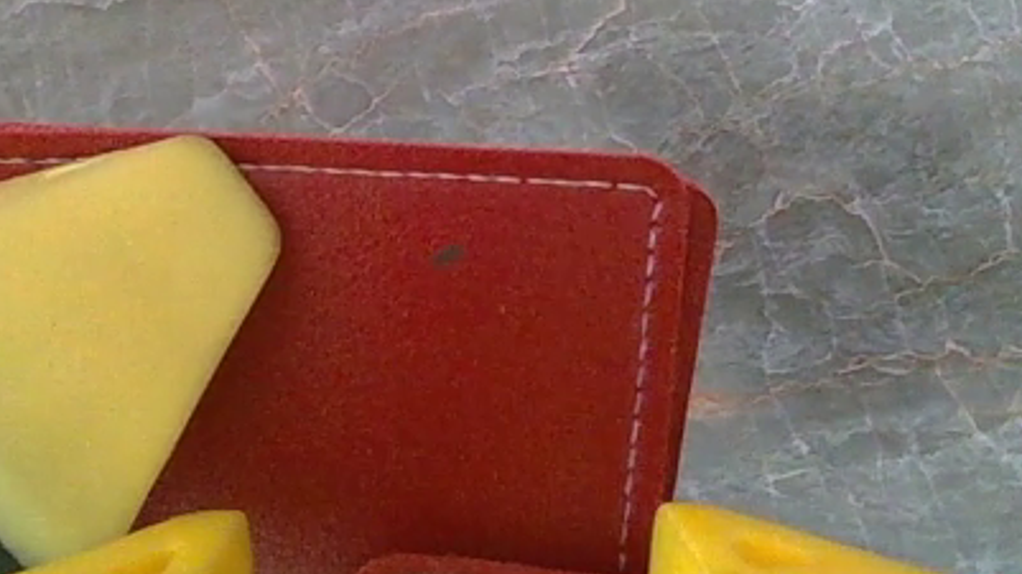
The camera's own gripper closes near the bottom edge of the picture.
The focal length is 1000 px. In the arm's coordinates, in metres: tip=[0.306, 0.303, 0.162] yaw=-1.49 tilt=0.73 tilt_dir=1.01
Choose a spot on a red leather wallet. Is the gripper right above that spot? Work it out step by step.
Red leather wallet: pixel (462, 312)
Going straight down, the gripper lands at: (510, 513)
Error right in the picture ≈ -0.005 m
Error up in the picture ≈ 0.020 m
Picture right, in the arm's axes = (cos(yaw), sin(yaw)) = (cos(-1.49), sin(-1.49)) = (0.081, -0.997)
Picture up, in the arm's axes = (-sin(yaw), cos(yaw)) = (0.997, 0.081)
Move = error right * picture right + error up * picture up = -0.005 * (0.081, -0.997) + 0.020 * (0.997, 0.081) = (0.020, 0.007) m
Target = tip + move = (0.306, 0.303) + (0.020, 0.007) = (0.326, 0.310) m
Length of the move = sqrt(0.020^2 + 0.007^2) = 0.021 m
Lined up (within 0.02 m)? 0.021 >= 0.02, so no
